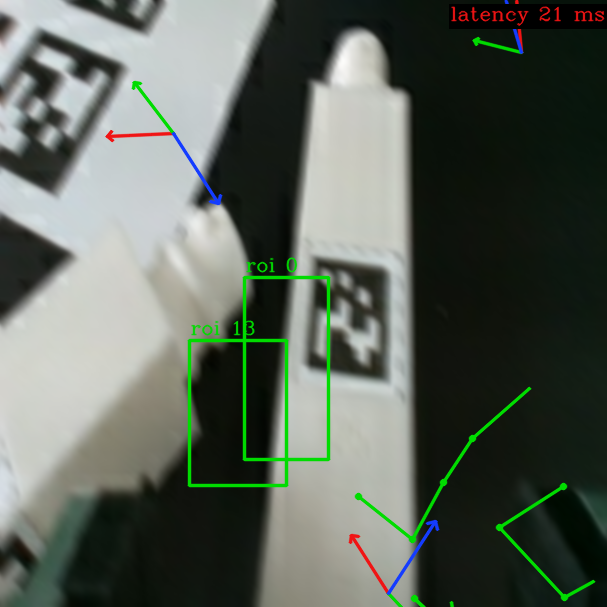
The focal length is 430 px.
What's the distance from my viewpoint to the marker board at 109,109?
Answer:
around 181 mm
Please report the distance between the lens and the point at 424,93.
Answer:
around 186 mm
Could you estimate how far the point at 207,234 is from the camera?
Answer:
around 124 mm
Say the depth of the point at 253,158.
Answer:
around 171 mm
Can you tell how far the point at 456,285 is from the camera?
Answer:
around 149 mm
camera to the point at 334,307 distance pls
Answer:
around 108 mm
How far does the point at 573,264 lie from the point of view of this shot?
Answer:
around 153 mm
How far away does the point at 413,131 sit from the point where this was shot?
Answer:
around 177 mm
